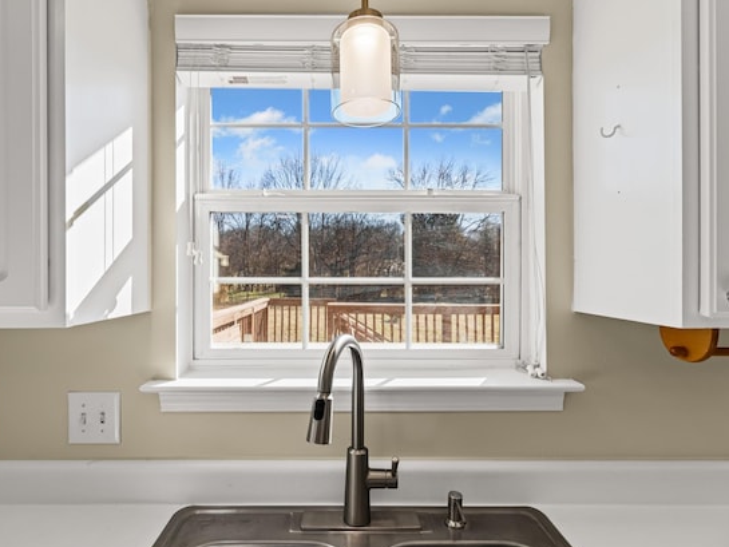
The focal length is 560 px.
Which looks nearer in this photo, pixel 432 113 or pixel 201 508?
pixel 201 508

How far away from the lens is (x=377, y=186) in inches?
60.7

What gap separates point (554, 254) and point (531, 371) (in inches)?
11.8

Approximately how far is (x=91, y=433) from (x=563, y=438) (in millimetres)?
1158

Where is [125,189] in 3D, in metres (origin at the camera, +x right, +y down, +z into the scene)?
(-0.53, -0.19, 1.22)

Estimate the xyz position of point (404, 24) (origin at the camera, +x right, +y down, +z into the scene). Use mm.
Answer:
(98, -608, 1373)

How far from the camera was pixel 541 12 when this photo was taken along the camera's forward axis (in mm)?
1399

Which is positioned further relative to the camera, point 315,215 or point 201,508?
point 315,215

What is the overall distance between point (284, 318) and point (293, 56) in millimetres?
681

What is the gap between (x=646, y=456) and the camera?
140 centimetres

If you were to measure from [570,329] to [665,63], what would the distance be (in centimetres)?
64

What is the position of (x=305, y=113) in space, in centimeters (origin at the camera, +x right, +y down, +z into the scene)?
(-16, -44, 155)

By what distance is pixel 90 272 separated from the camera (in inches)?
41.3

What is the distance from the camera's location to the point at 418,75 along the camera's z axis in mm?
1412

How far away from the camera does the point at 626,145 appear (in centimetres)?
116

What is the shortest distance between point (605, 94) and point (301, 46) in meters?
0.71

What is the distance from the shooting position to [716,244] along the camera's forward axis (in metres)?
0.97

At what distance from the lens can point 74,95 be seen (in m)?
0.99

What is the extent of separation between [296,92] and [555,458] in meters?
1.17

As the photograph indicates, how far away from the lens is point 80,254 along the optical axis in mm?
1010

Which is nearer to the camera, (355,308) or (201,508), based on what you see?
(201,508)
